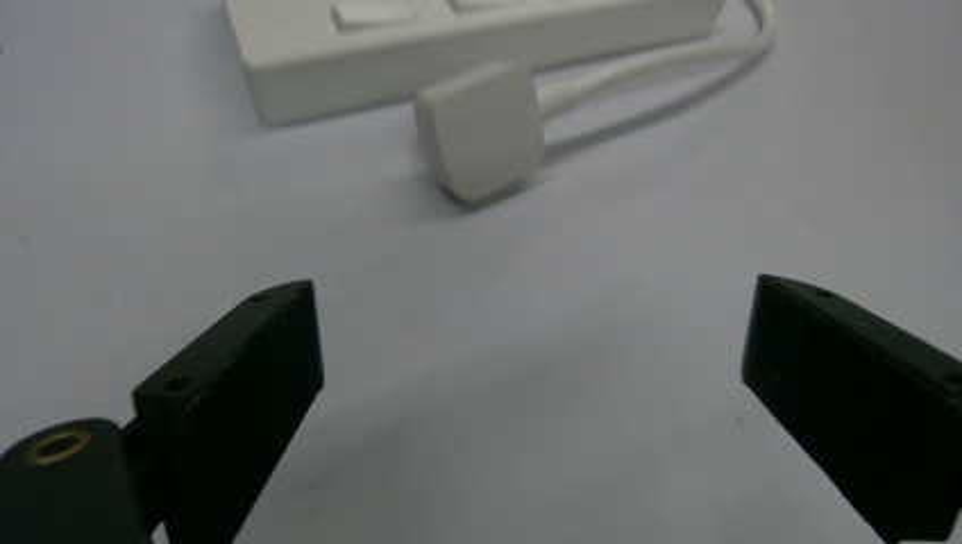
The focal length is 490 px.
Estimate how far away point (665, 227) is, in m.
0.168
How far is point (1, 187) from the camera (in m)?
0.154
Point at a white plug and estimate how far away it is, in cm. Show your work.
Location: (475, 109)
Endpoints: (463, 72), (506, 189)
Size in the image = √((506 - 463)² + (189 - 72)²) = 125 px
True size ≈ 3.9 cm
Depth = focal length × true size / size in the image = 490 × 3.9 / 125 = 15.3 cm
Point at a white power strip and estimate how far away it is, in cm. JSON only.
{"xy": [339, 55], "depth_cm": 16.9}
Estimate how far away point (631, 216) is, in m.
0.169
